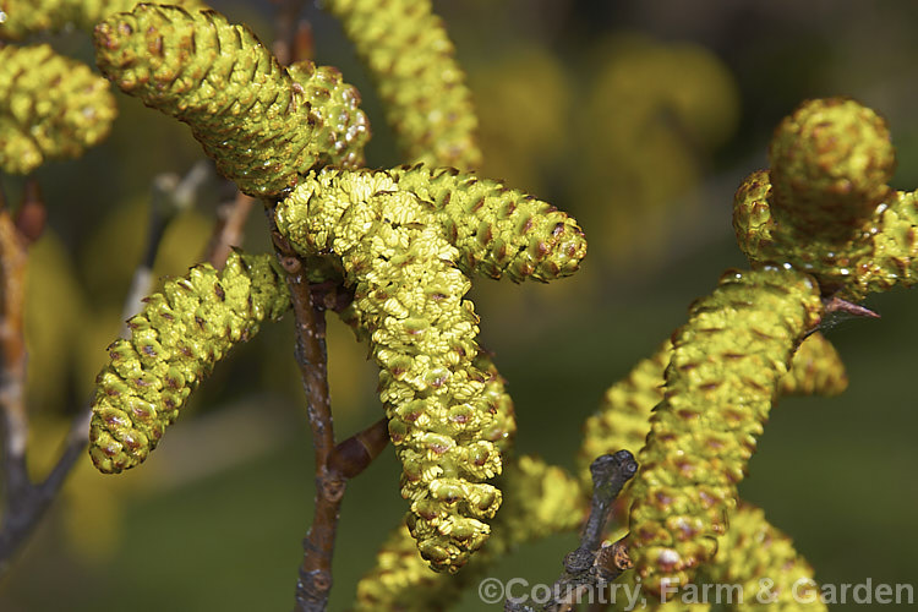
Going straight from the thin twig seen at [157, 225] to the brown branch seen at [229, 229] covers 1 inch.
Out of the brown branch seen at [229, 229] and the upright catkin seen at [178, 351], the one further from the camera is the brown branch.
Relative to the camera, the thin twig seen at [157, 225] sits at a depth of 11 inches.
